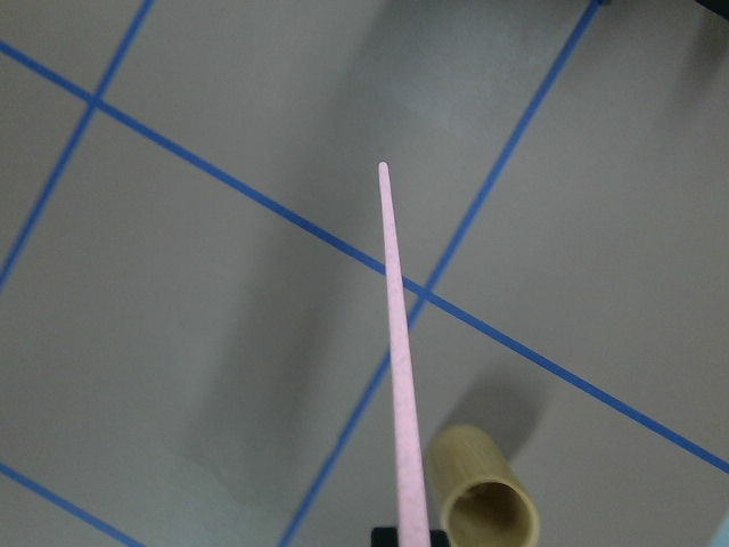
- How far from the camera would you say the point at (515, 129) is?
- 21.5 in or so.
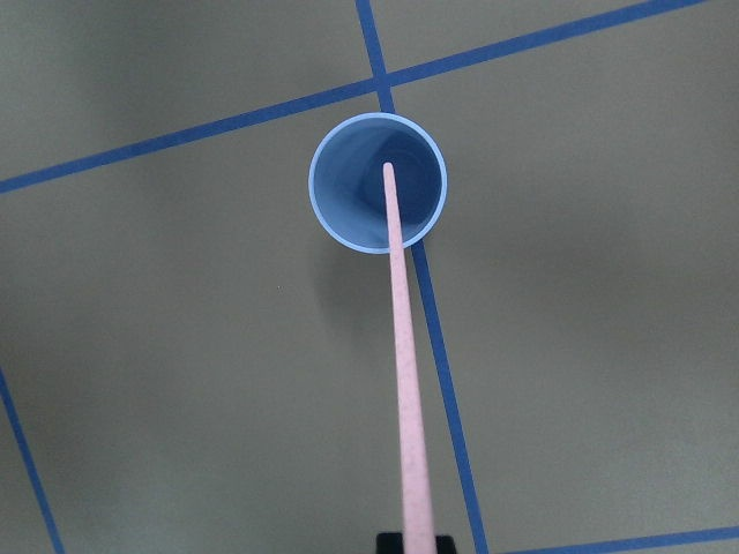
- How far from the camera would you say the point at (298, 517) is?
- 18.7 in or so.
